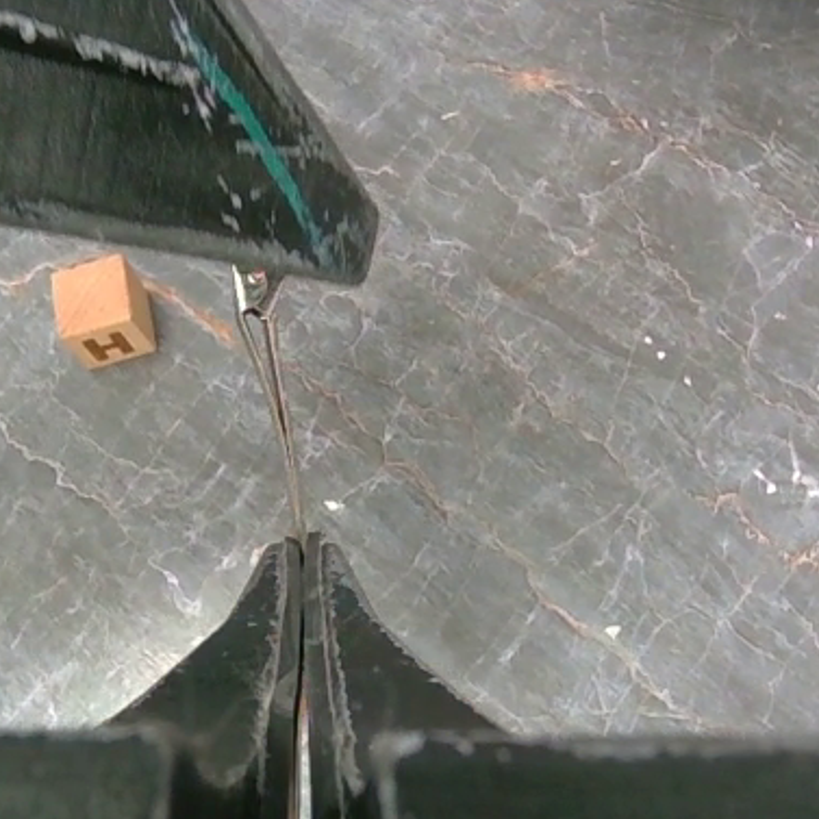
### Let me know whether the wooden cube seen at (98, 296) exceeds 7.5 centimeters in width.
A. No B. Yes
A

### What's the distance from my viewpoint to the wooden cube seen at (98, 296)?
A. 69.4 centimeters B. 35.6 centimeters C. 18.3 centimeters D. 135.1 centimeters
B

